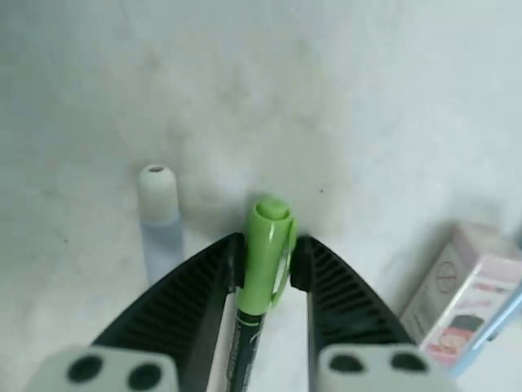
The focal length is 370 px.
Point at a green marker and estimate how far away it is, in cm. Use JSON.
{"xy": [272, 229], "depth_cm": 12.9}
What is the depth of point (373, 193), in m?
0.13
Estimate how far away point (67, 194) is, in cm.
13.2
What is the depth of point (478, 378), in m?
0.19
